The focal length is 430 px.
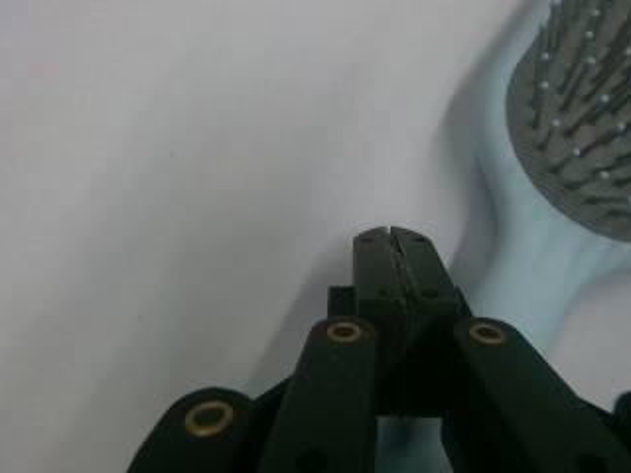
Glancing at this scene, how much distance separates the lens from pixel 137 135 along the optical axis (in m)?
0.132

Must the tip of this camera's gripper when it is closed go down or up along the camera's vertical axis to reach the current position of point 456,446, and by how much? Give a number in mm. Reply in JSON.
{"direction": "down", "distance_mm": 28}

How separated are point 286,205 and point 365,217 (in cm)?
2.2

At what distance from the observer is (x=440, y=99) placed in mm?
129

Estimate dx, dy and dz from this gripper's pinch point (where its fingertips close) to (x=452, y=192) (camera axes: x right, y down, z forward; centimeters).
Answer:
(2.0, -2.0, 0.8)

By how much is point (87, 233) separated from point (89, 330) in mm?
27

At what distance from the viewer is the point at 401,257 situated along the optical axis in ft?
0.291

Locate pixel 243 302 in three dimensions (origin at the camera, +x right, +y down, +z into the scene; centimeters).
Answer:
(-1.9, 1.7, 11.5)

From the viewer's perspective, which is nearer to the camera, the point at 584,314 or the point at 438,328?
the point at 438,328

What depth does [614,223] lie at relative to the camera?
8.7 centimetres

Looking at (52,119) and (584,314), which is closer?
(584,314)

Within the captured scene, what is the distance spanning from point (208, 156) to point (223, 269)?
34 mm

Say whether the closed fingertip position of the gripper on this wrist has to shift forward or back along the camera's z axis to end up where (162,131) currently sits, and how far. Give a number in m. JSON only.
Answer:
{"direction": "forward", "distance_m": 0.020}

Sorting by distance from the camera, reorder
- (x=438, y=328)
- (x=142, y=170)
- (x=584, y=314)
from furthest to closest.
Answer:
(x=142, y=170), (x=584, y=314), (x=438, y=328)

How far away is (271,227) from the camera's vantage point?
12.1 cm

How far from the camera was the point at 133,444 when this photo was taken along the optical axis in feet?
0.352

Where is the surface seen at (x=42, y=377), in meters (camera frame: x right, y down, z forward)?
(-0.069, 0.036, 0.114)

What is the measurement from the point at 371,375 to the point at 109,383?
0.081 m

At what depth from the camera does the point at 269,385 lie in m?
0.109

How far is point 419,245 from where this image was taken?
9.1 centimetres

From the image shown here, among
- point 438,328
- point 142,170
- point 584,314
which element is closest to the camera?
point 438,328

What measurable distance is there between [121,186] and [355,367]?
9.6 centimetres

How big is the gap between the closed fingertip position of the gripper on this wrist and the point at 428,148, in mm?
38

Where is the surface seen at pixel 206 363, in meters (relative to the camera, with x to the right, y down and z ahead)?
(-0.028, 0.032, 0.112)

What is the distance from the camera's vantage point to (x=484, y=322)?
7.2 centimetres

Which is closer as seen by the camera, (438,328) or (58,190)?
(438,328)
